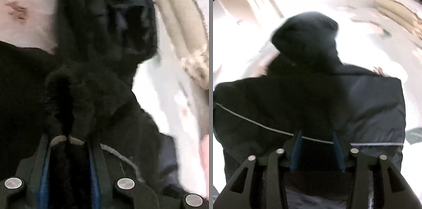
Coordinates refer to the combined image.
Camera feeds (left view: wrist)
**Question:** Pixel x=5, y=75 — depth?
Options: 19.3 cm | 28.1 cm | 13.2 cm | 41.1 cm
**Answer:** 19.3 cm

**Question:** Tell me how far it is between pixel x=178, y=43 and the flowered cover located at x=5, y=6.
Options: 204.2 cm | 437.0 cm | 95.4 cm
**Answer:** 95.4 cm

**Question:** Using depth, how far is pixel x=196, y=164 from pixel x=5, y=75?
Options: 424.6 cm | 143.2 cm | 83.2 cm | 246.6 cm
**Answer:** 83.2 cm

